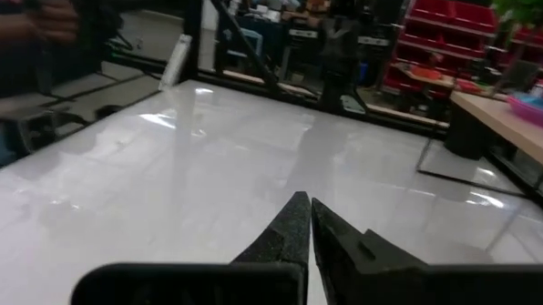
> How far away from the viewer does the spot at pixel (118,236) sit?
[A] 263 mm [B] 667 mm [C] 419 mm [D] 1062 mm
[A]
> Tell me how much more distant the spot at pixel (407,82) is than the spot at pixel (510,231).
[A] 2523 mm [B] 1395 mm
[A]
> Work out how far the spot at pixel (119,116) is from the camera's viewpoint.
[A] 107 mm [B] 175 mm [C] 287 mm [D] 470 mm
[D]
